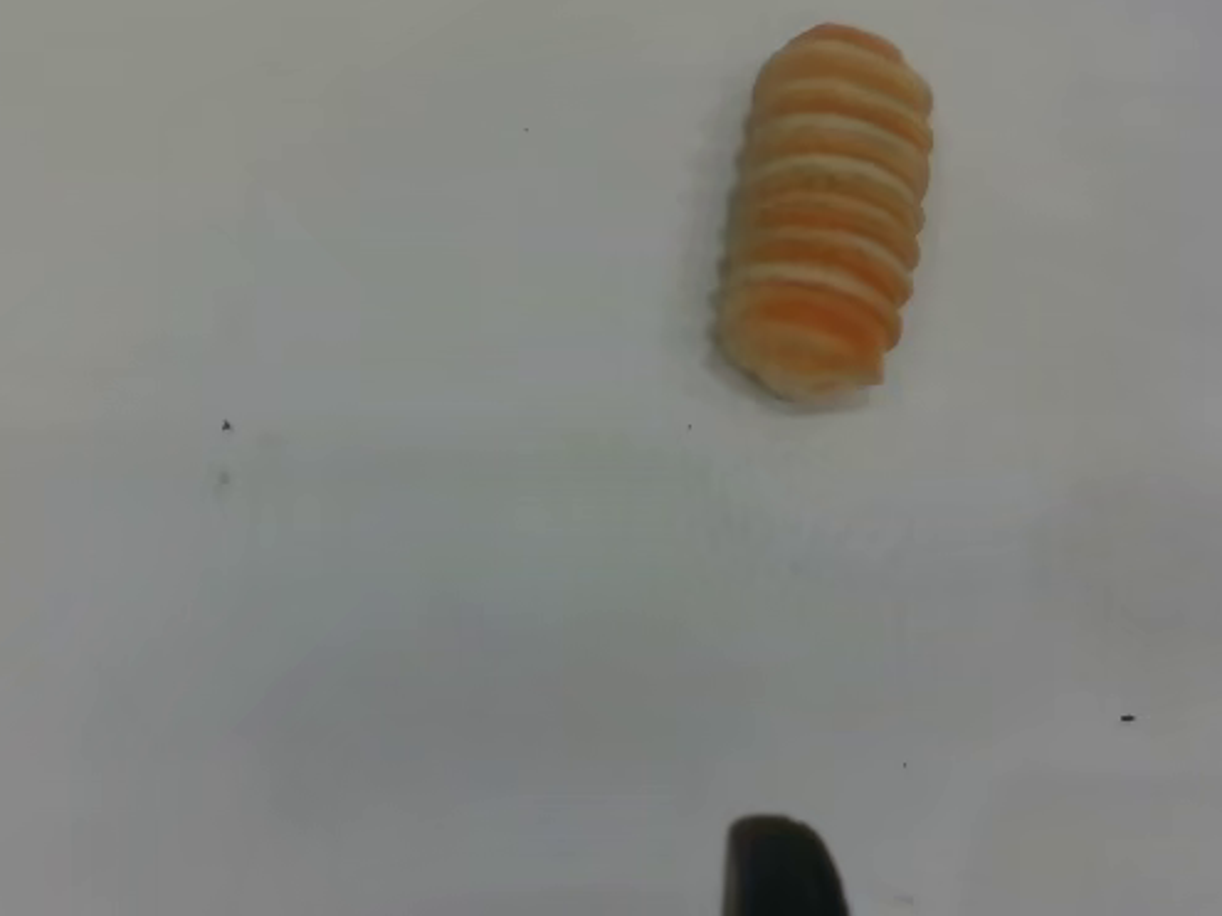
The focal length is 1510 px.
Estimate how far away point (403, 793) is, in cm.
44.8
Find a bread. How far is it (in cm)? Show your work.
Location: (833, 166)
Edge pixels: (735, 201), (921, 227)
Apparent span = √((921 − 735)² + (227 − 201)²) = 188 px
Actual span ≈ 6.3 cm
Depth = focal length × actual span / apparent span = 1510 × 6.3 / 188 = 50.6 cm
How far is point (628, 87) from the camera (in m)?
0.57
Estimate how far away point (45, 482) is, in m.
0.50
